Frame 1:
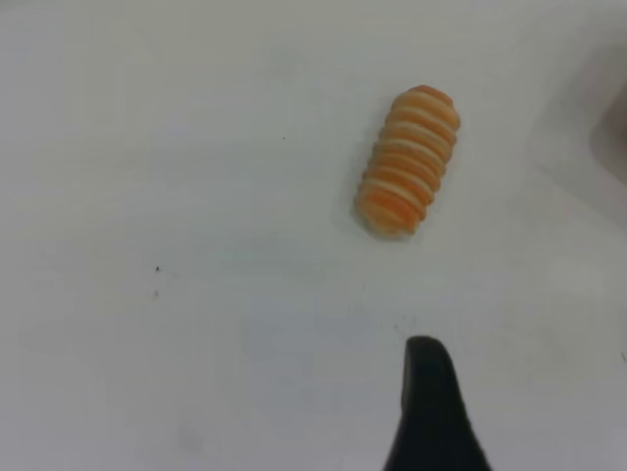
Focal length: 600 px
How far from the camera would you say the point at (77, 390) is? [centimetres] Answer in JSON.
{"result_cm": 43.0}

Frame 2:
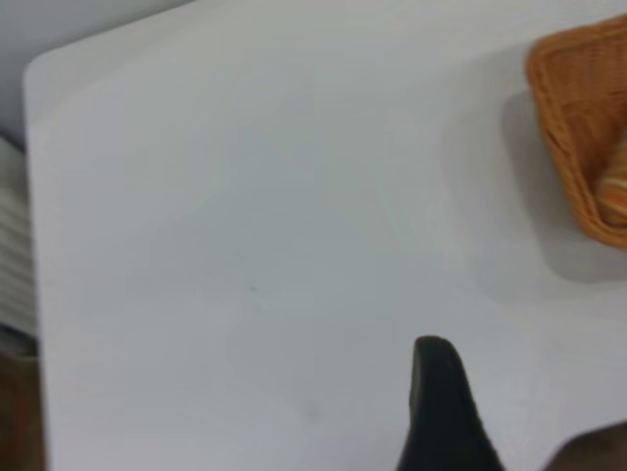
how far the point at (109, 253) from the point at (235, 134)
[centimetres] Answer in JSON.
{"result_cm": 17.6}

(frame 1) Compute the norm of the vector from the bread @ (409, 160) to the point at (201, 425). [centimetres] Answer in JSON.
{"result_cm": 26.0}

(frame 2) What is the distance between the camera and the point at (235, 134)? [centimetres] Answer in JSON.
{"result_cm": 62.5}

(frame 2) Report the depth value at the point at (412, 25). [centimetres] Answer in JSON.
{"result_cm": 63.5}

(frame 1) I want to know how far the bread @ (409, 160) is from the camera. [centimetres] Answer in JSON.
{"result_cm": 49.1}

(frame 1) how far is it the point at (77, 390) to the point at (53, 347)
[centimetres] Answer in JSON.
{"result_cm": 3.7}

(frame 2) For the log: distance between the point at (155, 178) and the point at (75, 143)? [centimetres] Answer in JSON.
{"result_cm": 10.3}

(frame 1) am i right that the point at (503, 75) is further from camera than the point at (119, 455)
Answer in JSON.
{"result": true}

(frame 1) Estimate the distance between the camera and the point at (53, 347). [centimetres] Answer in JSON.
{"result_cm": 44.1}

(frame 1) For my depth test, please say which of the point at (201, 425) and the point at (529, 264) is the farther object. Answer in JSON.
{"result": "point at (529, 264)"}

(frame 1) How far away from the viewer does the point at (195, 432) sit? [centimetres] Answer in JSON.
{"result_cm": 42.5}

